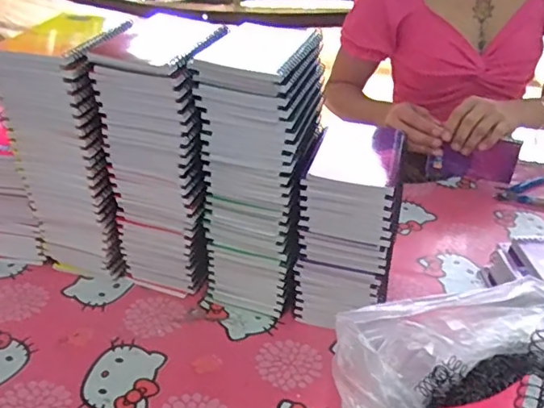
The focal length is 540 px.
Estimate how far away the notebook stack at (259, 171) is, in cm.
57.5
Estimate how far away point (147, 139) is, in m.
0.535
